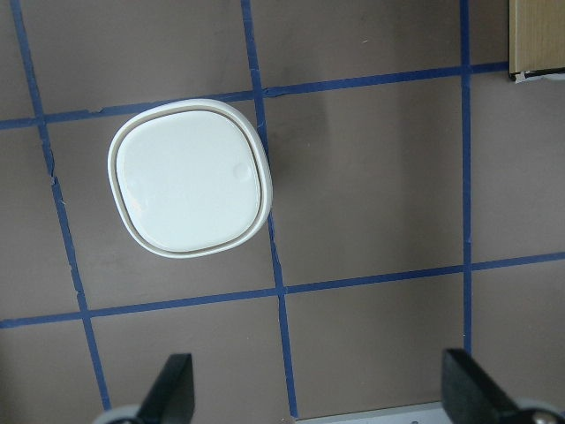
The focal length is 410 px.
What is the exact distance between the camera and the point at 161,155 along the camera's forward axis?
333mm

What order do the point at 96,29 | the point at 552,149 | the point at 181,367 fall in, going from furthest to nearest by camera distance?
the point at 552,149 > the point at 96,29 > the point at 181,367

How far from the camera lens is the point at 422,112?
0.47 meters

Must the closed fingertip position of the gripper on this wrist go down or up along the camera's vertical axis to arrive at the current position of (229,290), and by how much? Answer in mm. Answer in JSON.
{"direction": "down", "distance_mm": 41}

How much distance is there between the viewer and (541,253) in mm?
518

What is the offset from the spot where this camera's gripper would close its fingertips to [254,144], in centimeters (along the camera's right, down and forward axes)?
(-3.8, -11.4, 18.0)

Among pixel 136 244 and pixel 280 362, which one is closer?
pixel 136 244

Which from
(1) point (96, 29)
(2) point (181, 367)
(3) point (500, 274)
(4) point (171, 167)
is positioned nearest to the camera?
(2) point (181, 367)

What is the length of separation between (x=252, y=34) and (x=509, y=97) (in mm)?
303

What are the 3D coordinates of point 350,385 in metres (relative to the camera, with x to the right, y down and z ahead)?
(0.084, 0.237, 0.549)

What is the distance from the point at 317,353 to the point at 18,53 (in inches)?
19.50

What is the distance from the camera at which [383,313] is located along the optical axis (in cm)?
52.7

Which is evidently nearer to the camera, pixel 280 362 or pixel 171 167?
pixel 171 167

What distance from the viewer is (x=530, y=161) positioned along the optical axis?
19.29 inches

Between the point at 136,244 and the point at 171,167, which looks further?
the point at 136,244

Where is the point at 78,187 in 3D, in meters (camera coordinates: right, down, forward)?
(-0.243, -0.025, 0.472)

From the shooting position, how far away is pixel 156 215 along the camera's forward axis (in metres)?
0.34

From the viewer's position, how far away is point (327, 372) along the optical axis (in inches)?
21.38

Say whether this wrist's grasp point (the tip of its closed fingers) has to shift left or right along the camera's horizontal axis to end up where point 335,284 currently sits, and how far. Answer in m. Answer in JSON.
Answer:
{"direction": "right", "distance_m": 0.049}

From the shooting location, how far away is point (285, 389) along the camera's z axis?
0.55 metres

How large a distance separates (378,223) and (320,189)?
0.272 feet

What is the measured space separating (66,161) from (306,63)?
294mm

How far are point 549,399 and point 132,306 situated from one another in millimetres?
584

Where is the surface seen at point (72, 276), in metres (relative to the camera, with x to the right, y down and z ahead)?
(-0.261, 0.081, 0.495)

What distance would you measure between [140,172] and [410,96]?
12.17 inches

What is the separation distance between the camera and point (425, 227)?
1.650ft

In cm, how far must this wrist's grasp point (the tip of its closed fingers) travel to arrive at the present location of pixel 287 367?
40.8
